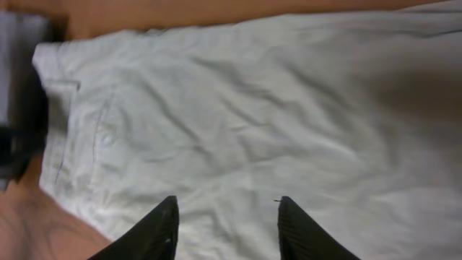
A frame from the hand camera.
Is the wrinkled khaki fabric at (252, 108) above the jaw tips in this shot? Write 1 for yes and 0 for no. 1
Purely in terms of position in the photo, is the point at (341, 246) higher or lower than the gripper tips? lower
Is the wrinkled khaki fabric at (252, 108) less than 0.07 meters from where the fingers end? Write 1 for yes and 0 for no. 0
